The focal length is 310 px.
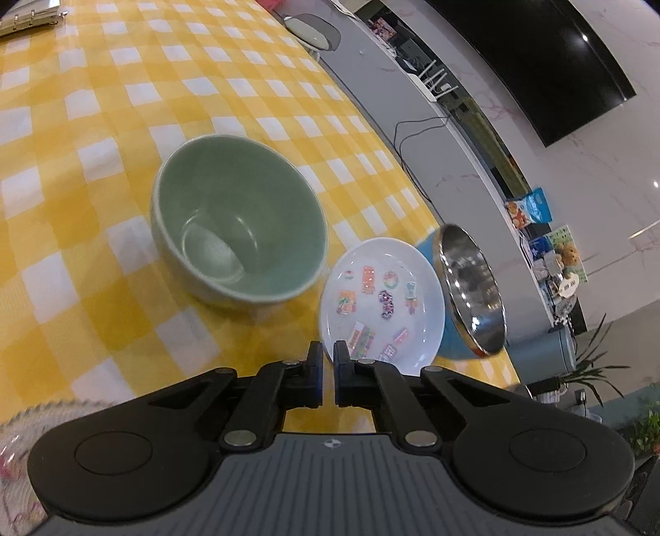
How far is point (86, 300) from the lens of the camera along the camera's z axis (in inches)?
4.54

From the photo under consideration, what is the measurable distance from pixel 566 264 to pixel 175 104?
1775 millimetres

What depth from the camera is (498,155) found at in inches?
53.93

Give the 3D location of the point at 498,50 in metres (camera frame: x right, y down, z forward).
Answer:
(0.815, -1.090, 1.031)

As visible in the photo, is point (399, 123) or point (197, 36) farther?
point (399, 123)

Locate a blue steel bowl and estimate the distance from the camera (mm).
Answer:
(466, 297), 280 mm

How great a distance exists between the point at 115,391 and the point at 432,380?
0.14 meters

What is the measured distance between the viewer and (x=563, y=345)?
1135 mm

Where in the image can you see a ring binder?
[28,20]

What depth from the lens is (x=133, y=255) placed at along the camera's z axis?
5.54 inches

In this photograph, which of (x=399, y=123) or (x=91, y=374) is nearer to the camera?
(x=91, y=374)

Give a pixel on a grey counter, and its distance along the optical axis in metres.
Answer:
(412,116), 1.315 metres

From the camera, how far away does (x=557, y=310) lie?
4.514 ft

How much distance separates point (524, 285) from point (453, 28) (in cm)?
142.5

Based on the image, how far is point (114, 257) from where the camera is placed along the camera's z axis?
0.436 feet

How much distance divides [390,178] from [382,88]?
127.2 centimetres

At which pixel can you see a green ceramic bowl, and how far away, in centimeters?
[239, 231], 18.2 centimeters

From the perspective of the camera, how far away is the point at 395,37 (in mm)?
1360

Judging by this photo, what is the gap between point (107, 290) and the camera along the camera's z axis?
12.5cm

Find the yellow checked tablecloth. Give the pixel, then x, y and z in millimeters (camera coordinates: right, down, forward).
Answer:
(103, 123), at (-153, -101, 146)

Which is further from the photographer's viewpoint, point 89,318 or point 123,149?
point 123,149

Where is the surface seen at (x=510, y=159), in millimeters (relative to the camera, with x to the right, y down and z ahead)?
(948, -603, 1337)
